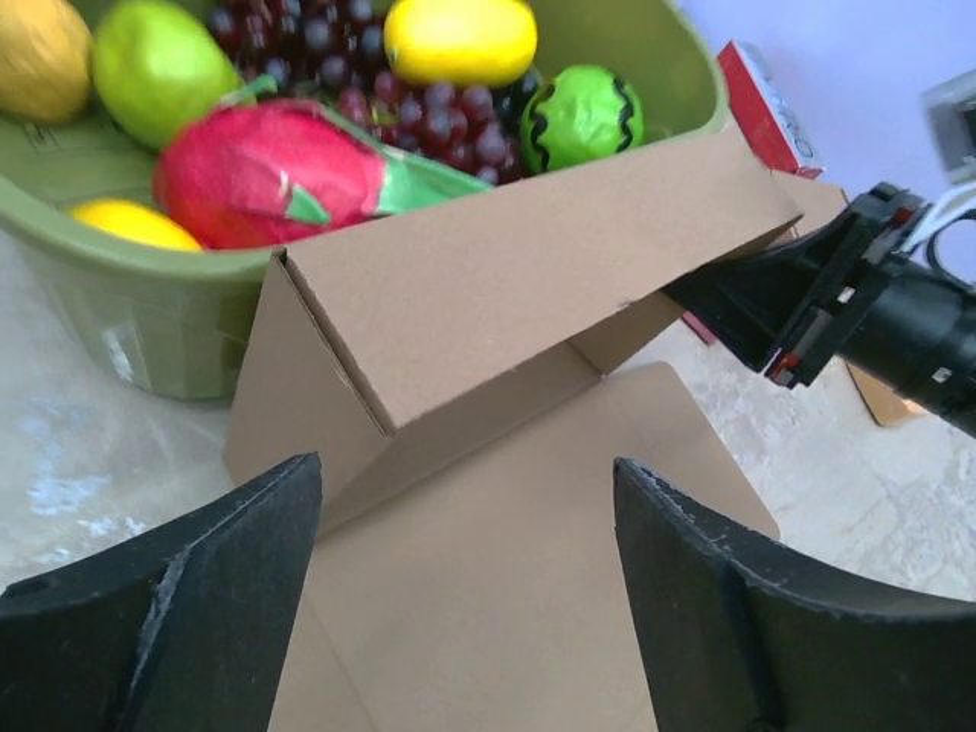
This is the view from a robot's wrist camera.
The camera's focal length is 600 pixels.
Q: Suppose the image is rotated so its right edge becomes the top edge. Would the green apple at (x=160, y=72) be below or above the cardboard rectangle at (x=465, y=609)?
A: below
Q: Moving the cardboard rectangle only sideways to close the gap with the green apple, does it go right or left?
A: left
